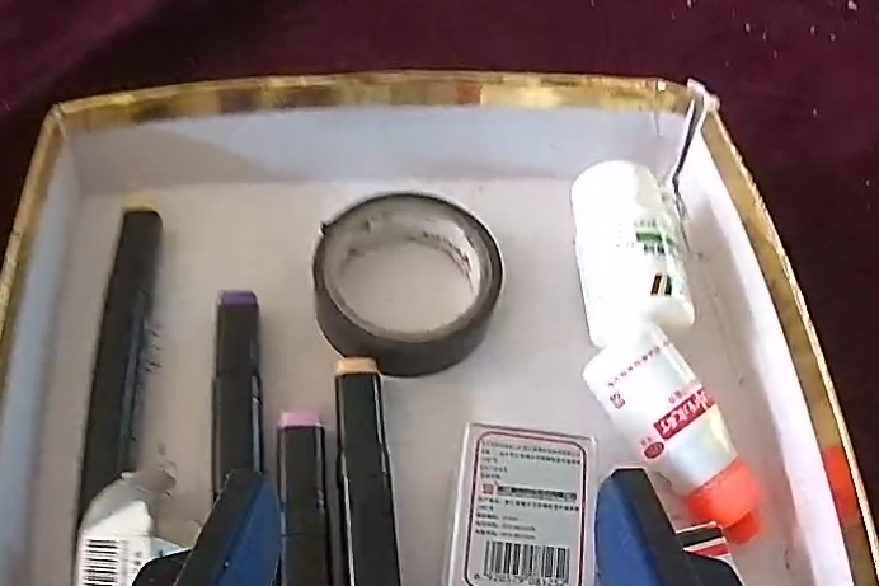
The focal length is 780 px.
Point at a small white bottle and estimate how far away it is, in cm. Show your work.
Location: (628, 223)
Endpoints: (577, 259), (682, 241)
Apparent size = sqrt((682 - 577)^2 + (259 - 241)^2) = 107 px
Physical size ≈ 3.3 cm
Distance from the camera = focal length * physical size / apparent size = 780 * 3.3 / 107 = 24.1 cm
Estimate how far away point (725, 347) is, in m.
0.246
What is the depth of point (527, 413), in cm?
23.1
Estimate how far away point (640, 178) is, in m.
0.244
